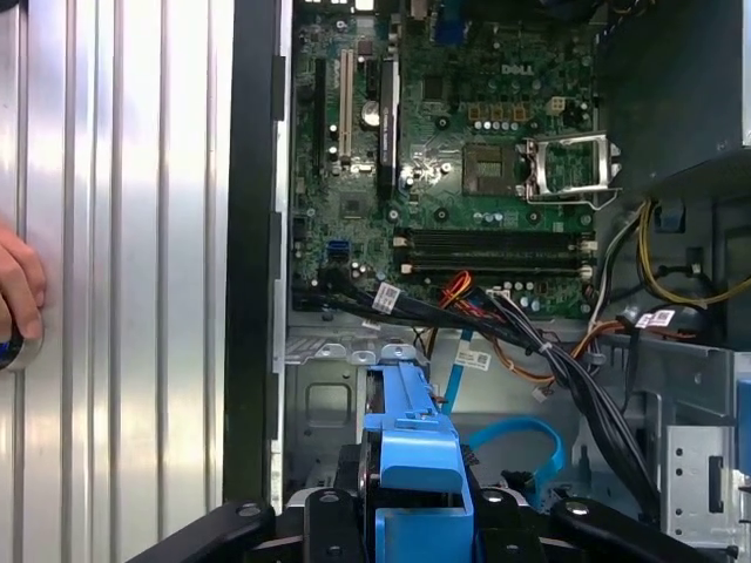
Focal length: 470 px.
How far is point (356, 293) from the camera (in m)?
0.313
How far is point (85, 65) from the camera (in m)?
0.389
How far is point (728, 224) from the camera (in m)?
0.375
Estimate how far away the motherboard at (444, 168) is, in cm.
37.2
